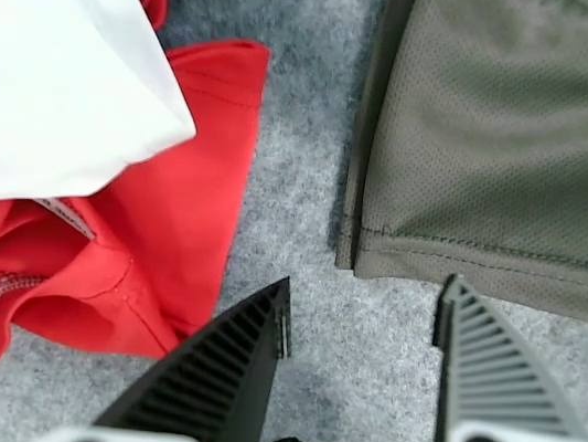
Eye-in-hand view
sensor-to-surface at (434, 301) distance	0.176 metres
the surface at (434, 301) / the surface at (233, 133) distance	0.091 metres
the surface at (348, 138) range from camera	0.161 metres
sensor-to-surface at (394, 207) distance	0.167 metres
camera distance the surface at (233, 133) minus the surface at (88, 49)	0.030 metres
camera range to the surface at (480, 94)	0.155 metres
